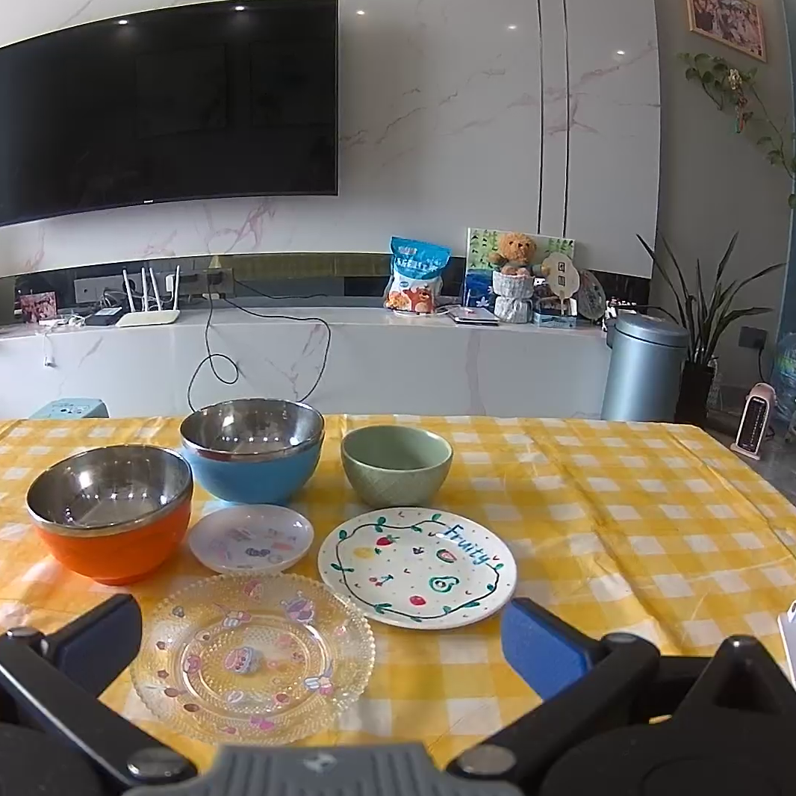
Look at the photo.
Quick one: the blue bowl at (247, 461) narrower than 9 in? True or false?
True
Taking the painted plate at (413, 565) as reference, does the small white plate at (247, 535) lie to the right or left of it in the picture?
Left
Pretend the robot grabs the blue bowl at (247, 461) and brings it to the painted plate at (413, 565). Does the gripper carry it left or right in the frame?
Right
